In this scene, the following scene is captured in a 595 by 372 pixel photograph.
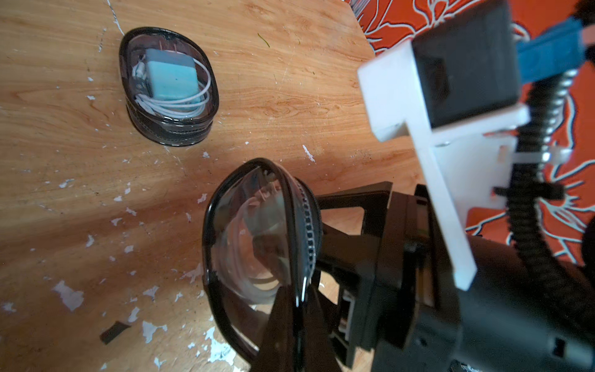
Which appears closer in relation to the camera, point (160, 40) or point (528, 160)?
point (528, 160)

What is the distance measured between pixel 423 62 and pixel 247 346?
0.490ft

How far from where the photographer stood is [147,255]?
163 mm

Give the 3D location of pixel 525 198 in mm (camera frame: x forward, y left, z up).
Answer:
(69, -74, -6)

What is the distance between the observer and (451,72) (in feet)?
0.224

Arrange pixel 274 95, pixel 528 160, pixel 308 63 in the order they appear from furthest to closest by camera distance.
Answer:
1. pixel 308 63
2. pixel 274 95
3. pixel 528 160

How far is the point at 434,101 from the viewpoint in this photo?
0.238ft

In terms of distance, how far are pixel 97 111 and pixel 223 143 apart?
0.106m

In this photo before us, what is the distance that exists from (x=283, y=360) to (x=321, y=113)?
33.3cm

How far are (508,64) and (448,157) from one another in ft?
0.097

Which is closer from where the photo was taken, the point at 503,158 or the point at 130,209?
the point at 503,158

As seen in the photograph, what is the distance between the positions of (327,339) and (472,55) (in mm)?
96

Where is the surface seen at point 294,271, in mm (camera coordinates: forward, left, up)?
(82, 2, -34)

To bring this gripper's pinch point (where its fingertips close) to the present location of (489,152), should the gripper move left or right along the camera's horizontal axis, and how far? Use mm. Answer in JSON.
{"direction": "right", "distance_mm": 63}

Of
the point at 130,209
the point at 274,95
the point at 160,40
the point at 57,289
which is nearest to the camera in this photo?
the point at 57,289

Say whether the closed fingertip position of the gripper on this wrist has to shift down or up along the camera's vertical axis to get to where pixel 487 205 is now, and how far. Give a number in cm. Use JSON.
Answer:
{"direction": "up", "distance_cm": 4.2}

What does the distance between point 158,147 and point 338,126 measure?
26.8cm

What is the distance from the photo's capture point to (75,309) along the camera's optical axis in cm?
13.4

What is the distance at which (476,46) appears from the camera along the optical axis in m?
0.064

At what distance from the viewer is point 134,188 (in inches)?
6.84

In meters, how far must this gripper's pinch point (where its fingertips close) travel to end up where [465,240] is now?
0.069

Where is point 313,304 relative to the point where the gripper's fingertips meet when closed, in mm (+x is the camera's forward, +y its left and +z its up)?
(-13, -5, 4)

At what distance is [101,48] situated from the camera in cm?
19.9

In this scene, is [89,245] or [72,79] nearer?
[89,245]

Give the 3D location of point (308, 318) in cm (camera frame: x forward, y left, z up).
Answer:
(7.6, -0.3, -4.7)

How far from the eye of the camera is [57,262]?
137mm

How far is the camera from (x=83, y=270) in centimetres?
14.2
